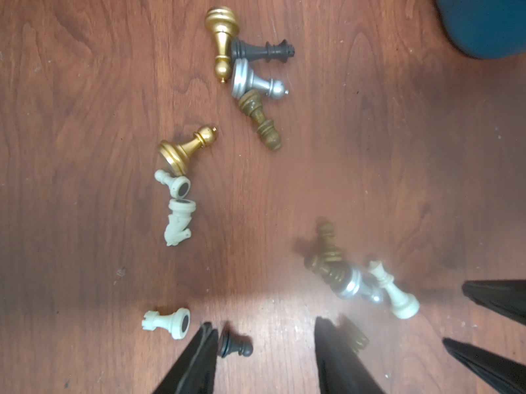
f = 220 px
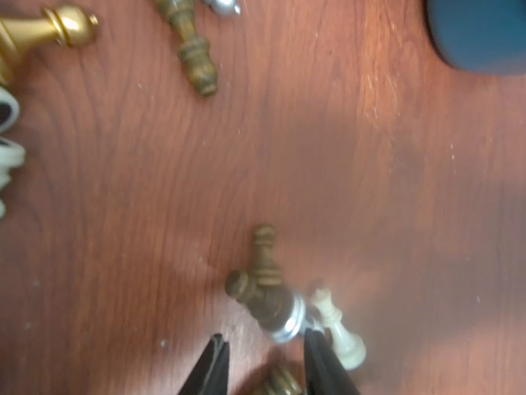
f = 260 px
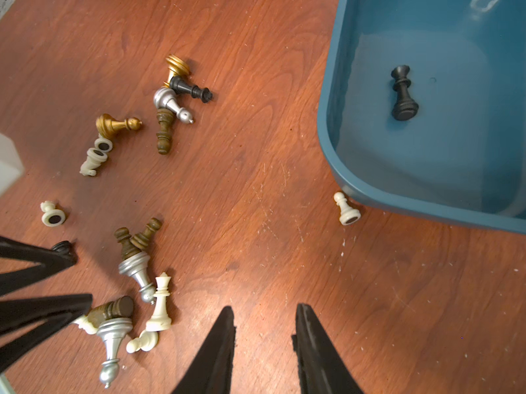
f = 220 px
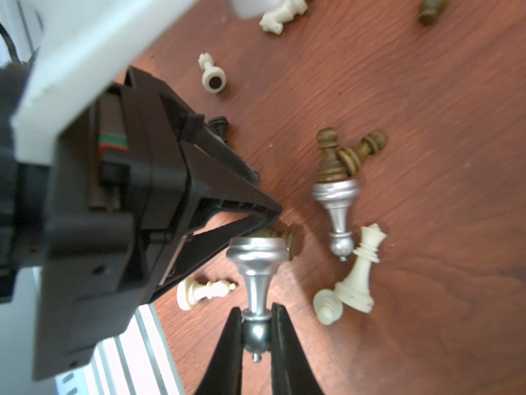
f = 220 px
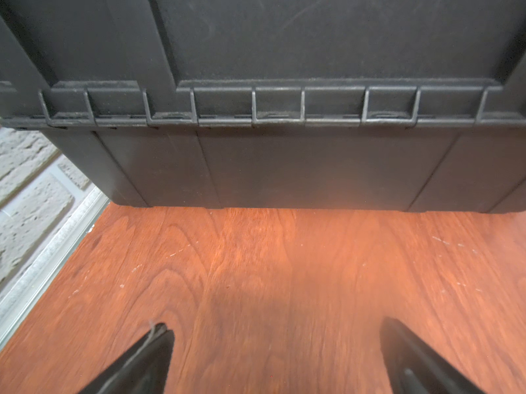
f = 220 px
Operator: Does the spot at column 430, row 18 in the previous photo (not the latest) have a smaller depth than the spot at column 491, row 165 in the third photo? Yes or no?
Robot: Yes.
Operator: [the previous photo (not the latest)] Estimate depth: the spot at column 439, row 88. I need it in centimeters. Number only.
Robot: 12
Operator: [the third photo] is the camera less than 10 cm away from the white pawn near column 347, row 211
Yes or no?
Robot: No.
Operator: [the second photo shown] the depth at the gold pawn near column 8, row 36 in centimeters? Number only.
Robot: 8
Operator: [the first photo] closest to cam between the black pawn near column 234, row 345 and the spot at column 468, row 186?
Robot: black pawn near column 234, row 345
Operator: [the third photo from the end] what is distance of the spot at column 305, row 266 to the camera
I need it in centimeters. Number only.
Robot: 18
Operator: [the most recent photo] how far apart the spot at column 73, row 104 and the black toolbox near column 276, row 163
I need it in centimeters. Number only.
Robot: 12
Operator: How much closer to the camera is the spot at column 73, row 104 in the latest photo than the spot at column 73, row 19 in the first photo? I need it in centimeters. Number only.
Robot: 4
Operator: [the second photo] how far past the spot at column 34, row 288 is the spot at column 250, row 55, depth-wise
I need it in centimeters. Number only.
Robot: 3
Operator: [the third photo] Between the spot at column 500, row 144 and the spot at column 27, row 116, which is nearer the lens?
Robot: spot at column 500, row 144
